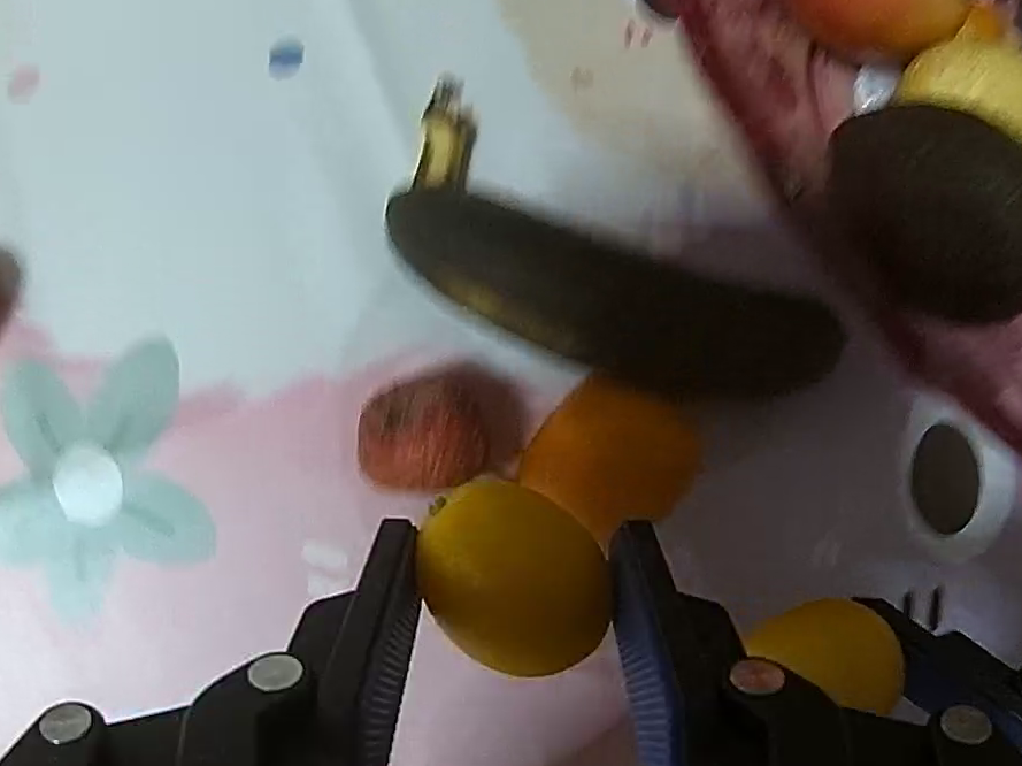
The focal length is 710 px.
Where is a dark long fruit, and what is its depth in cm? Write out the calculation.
Position in the image: (665, 329)
Opposite edges: (587, 364), (624, 248)
Size in the image = √((624 - 587)² + (364 - 248)²) = 122 px
True size ≈ 2.7 cm
Depth = focal length · true size / size in the image = 710 · 2.7 / 122 = 15.7 cm
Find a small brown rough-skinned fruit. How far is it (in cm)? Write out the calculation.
Position in the image: (422, 438)
Opposite edges: (357, 446), (486, 422)
Size in the image = √((486 - 357)² + (446 - 422)²) = 131 px
True size ≈ 3.1 cm
Depth = focal length · true size / size in the image = 710 · 3.1 / 131 = 16.8 cm
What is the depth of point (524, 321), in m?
0.150
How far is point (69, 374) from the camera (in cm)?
16.9
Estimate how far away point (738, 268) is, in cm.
20.9
